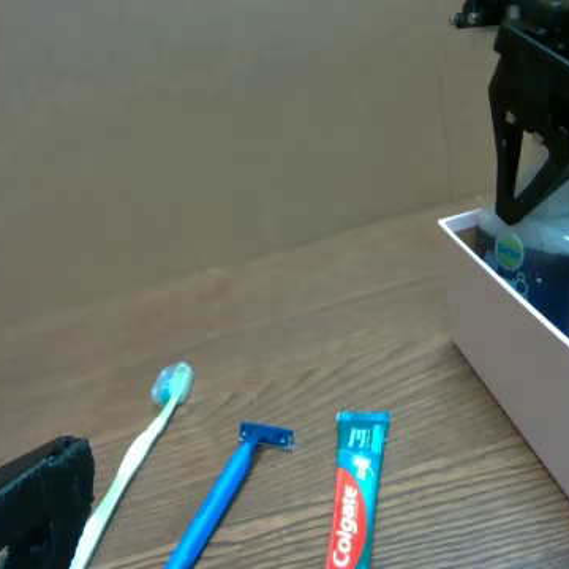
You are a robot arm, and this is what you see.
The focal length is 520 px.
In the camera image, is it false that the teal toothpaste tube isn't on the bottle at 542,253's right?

no

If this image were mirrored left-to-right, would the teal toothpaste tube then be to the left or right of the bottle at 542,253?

right

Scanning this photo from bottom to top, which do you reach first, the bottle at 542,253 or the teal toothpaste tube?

the teal toothpaste tube

